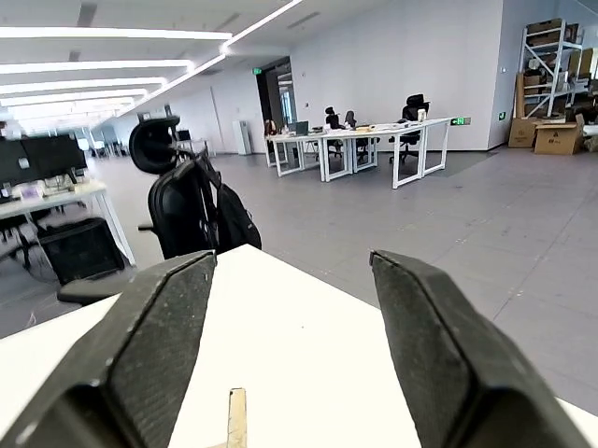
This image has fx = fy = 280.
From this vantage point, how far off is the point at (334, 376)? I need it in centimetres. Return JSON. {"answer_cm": 36.1}
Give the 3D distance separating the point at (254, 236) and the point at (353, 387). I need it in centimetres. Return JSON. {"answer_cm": 67.8}
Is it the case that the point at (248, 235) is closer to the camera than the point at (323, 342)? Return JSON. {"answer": false}
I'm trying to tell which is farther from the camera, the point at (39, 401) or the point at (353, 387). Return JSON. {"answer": "point at (353, 387)"}
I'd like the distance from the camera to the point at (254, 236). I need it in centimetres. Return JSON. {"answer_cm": 95.8}
